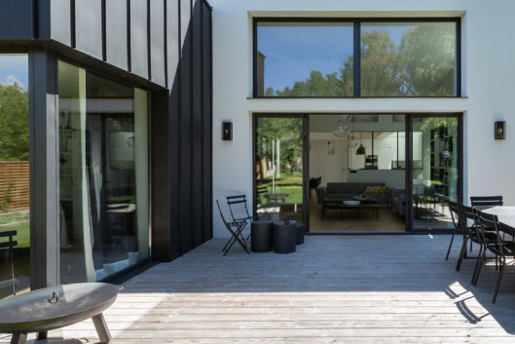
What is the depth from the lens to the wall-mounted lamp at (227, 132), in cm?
673.8
